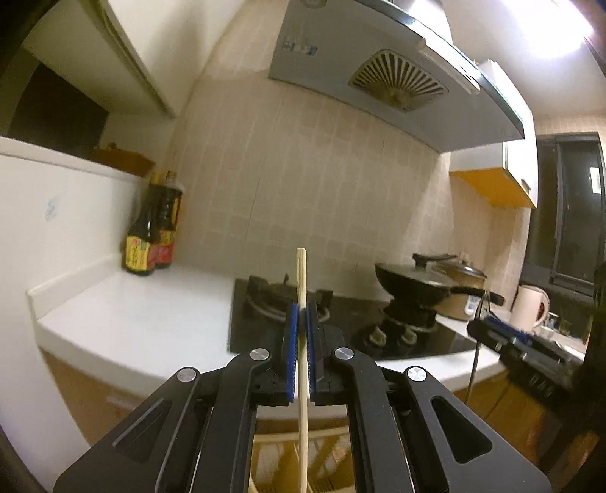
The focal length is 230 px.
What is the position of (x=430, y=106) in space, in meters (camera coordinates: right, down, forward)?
(0.493, -0.559, 0.671)

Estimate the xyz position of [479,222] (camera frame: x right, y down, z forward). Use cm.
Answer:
(107.8, -18.1, 111.1)

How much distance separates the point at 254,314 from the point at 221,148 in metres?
0.58

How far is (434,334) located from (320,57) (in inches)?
37.99

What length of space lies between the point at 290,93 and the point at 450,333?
104.5 cm

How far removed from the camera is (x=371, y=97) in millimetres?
775

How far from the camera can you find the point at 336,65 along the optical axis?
612mm

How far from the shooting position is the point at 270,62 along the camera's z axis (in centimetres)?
70.8

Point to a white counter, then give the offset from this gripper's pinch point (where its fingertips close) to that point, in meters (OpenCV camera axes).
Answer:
(144, 314), offset (-0.295, 0.083, 0.219)

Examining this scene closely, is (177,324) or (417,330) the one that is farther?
(417,330)

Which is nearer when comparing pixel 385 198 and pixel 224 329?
pixel 224 329

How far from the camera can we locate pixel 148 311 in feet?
1.21

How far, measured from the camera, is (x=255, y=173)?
2.571 feet

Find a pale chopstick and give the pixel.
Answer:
(302, 280)

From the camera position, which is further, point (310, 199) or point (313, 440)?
point (310, 199)

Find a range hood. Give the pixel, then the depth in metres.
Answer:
[378, 76], 0.602 metres

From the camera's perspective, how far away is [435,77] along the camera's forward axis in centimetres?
50.3

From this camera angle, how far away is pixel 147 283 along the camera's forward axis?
487mm

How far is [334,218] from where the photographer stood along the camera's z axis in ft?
2.90

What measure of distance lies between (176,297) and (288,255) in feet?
1.53
